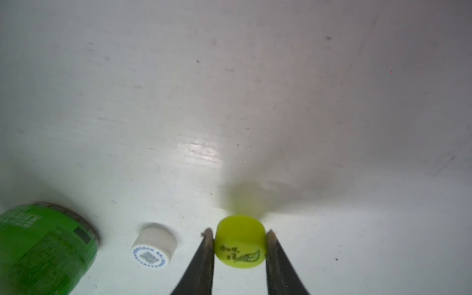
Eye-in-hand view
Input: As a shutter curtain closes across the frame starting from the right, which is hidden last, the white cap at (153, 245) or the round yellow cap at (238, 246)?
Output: the white cap
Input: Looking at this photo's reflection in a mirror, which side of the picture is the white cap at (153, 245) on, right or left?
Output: right
